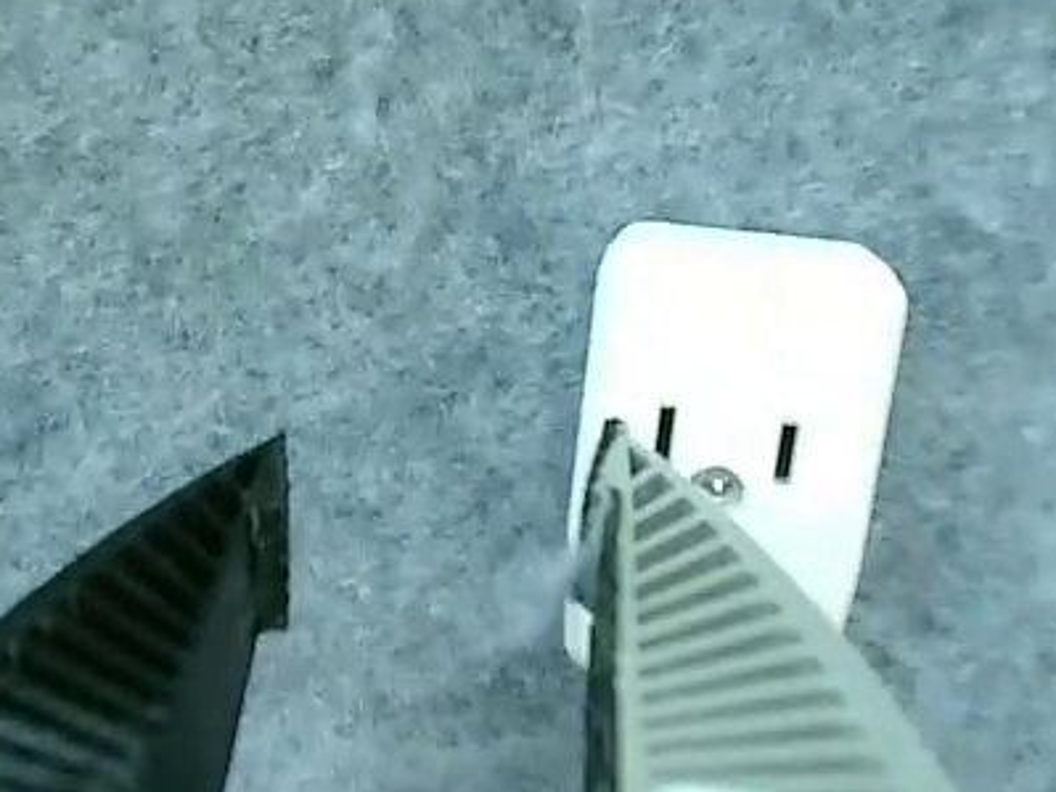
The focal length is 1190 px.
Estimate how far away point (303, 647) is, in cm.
15.5
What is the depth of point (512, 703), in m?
0.15
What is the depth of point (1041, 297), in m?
0.14
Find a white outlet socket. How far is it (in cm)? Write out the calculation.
Location: (750, 374)
Edge pixels: (584, 387), (881, 441)
Size in the image = sqrt((881 - 584)^2 + (441 - 387)^2) = 302 px
Real size ≈ 3.3 cm
Depth = focal length * real size / size in the image = 1190 * 3.3 / 302 = 13.0 cm
